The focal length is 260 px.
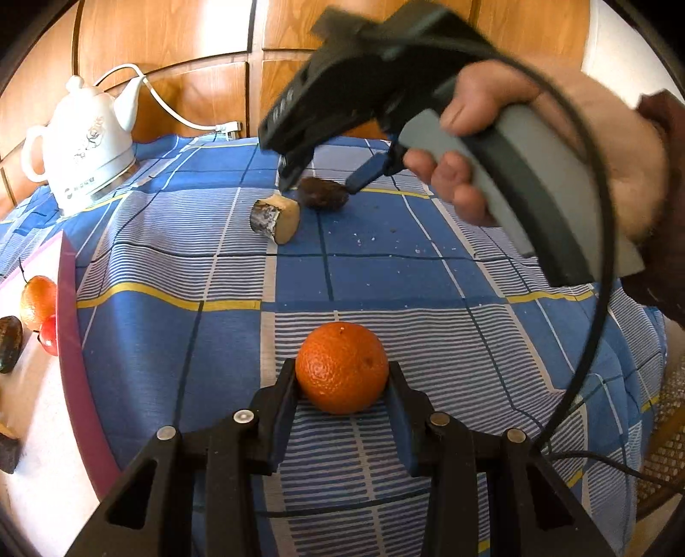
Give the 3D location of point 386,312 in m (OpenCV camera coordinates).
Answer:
(0.028, 0.008, 0.156)

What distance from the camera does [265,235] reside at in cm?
18.0

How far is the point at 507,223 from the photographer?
80mm

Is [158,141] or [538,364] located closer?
[538,364]

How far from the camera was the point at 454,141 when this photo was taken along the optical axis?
87 millimetres

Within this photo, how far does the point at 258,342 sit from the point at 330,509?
0.088m

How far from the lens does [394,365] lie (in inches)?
4.24

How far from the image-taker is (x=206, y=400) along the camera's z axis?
10.2 cm

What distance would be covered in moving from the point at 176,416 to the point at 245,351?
0.050m

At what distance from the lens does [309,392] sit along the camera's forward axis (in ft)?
0.314

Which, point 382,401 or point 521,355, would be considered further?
point 521,355

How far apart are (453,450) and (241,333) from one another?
0.114m

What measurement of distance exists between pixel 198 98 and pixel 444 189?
1.537 ft

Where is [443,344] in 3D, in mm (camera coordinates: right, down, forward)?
(61, 27, 145)

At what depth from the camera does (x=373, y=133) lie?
0.428m

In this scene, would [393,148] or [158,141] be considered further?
[158,141]

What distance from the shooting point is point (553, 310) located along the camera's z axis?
0.177m

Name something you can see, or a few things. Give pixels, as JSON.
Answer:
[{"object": "white electric kettle", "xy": [86, 150]}]
